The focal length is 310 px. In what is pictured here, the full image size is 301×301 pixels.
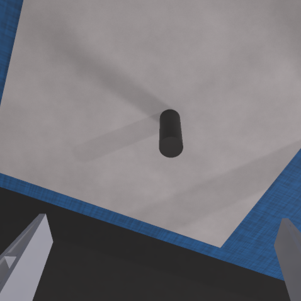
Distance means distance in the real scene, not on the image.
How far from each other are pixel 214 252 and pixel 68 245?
1.427 ft

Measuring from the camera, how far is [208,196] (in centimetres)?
42.9

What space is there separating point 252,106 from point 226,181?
0.112 metres

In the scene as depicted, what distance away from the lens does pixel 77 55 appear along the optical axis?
1.103 feet

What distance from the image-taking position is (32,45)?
333 millimetres

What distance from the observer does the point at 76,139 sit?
0.390 m

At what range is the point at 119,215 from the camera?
0.456m

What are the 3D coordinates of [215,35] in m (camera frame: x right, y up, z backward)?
(0.068, 0.121, -0.319)

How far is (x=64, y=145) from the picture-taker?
1.297 ft

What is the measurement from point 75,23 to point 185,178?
229 millimetres

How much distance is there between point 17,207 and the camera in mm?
818

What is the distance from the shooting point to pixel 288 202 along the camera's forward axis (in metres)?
0.434

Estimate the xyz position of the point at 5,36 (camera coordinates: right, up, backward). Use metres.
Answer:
(-0.152, 0.121, -0.332)

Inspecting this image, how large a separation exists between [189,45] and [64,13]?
132 mm

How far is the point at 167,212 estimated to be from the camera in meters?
0.446

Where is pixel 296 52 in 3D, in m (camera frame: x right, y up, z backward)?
(0.160, 0.107, -0.324)
